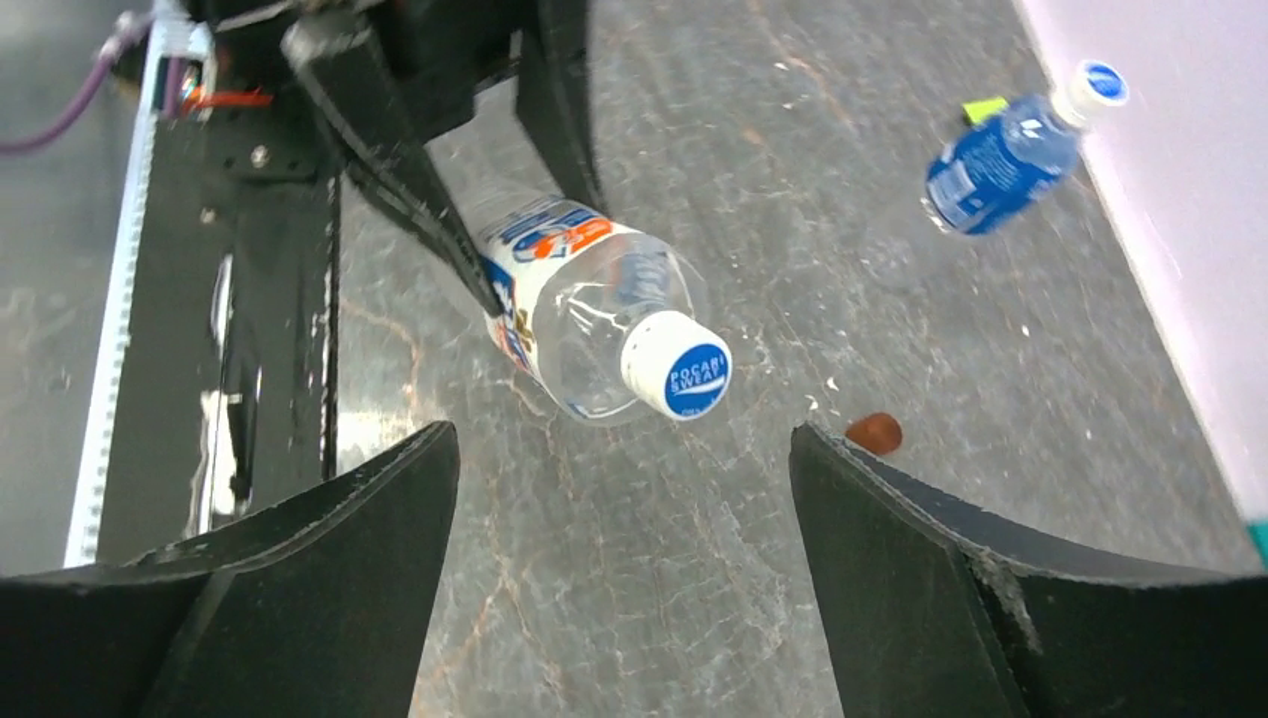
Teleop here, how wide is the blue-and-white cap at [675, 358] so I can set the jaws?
35mm.
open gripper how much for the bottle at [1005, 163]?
61mm.
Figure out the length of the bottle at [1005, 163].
216mm.
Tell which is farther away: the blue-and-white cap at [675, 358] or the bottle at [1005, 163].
The bottle.
